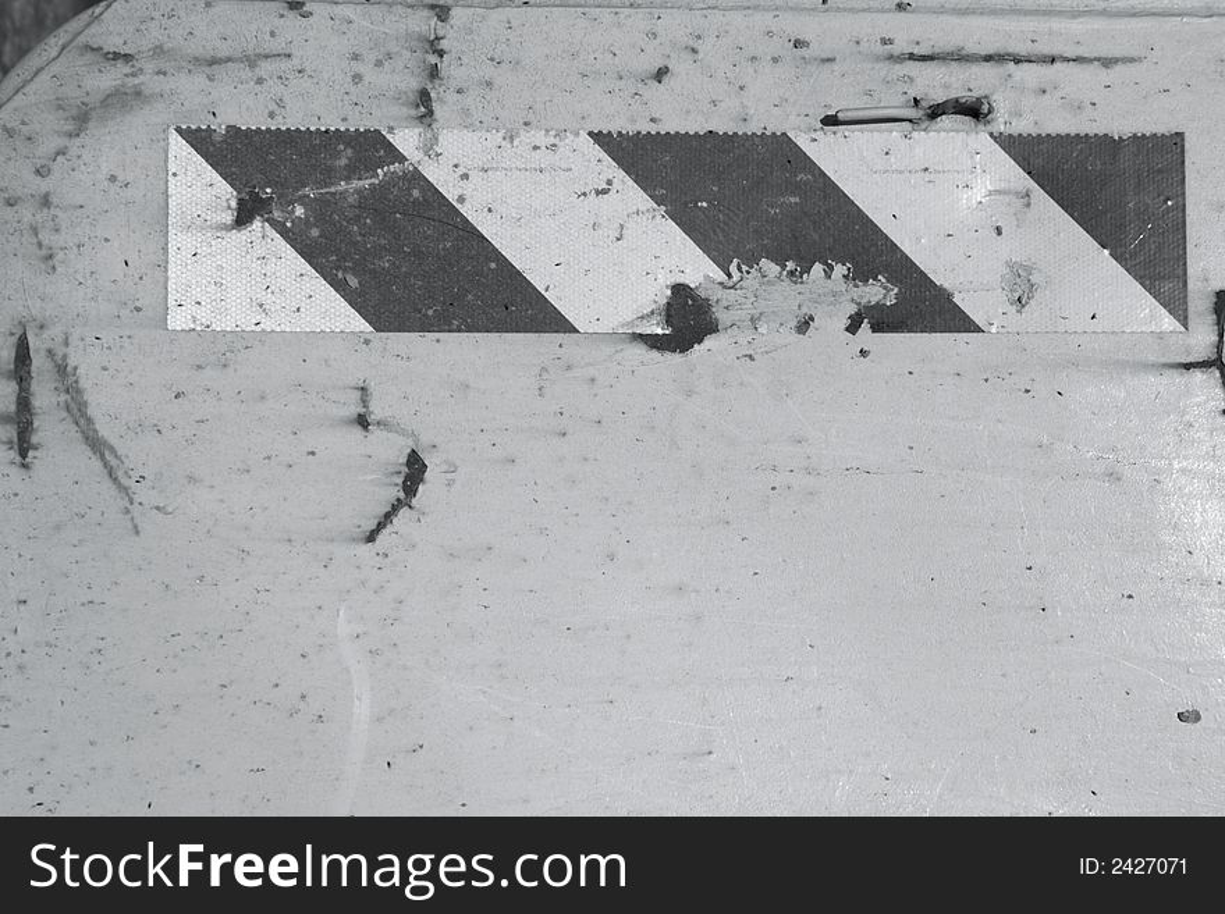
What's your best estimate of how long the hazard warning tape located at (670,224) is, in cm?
69.8cm.
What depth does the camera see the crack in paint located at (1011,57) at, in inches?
32.5in.
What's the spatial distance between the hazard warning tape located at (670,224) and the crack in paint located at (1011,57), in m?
0.267m.
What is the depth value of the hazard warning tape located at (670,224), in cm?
81.7cm.
